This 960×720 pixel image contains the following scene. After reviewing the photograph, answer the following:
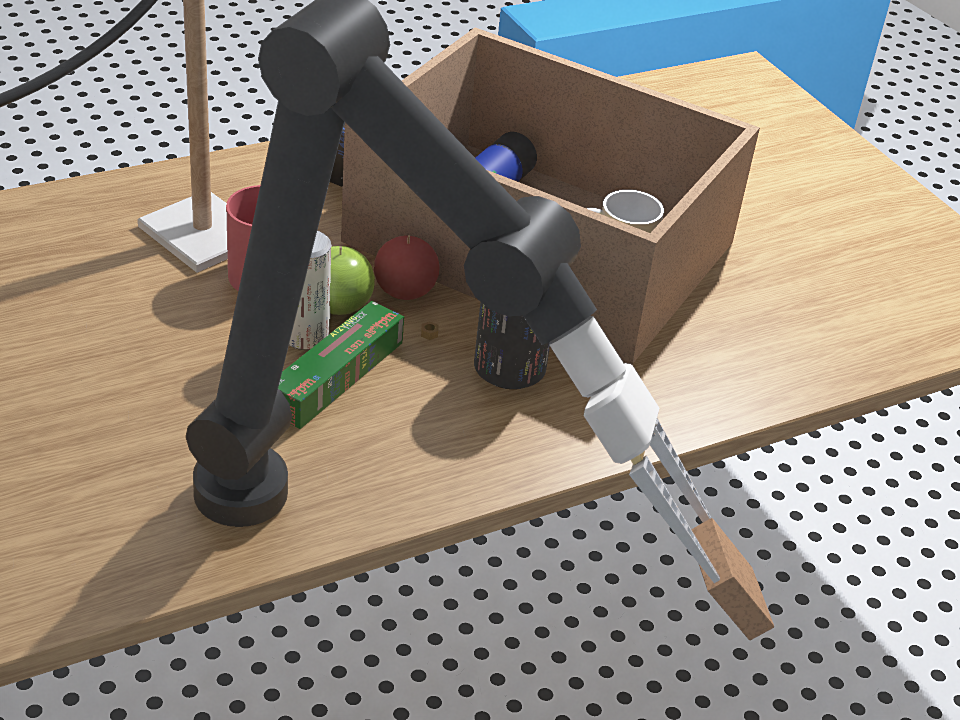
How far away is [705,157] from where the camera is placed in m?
1.849

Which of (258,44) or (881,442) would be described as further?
(258,44)

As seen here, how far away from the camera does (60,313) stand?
1.686m

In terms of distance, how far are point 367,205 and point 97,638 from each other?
0.653m

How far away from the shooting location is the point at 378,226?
5.881ft

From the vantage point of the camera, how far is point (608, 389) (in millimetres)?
1201

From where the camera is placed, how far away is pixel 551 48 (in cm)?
284.7

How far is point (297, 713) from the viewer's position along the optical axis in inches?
85.07

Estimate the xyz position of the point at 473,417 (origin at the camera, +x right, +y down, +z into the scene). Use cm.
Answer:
(-0.7, 6.2, 161.1)

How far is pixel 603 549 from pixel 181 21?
196.0cm

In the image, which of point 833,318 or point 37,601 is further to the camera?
point 833,318

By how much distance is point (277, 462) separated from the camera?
1482 mm

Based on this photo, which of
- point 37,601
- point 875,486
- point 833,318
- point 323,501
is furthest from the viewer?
point 875,486

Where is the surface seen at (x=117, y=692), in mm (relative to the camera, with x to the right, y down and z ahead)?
(-525, 481, 2162)

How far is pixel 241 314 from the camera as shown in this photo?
1304 mm

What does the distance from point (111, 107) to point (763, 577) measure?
1855mm

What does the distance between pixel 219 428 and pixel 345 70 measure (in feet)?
1.382

